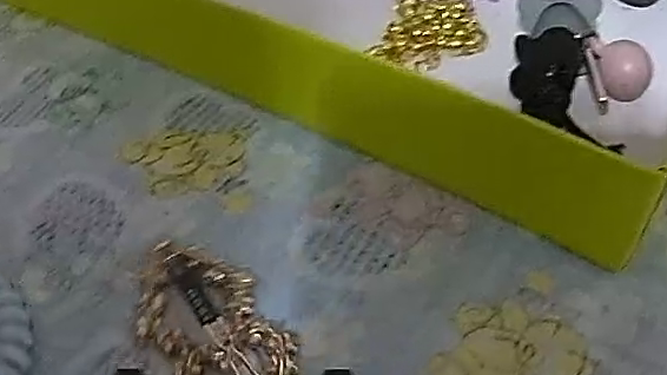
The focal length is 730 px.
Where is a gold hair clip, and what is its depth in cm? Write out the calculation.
Pixel: (219, 340)
Edges: (135, 316), (301, 366)
Span in pixels = sqrt((301 - 135)**2 + (366 - 316)**2) = 173 px
Actual span ~ 3.6 cm
Distance = focal length * actual span / span in pixels = 730 * 3.6 / 173 = 15.2 cm
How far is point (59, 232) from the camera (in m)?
0.168
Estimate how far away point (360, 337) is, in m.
0.141
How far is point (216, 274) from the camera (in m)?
0.155
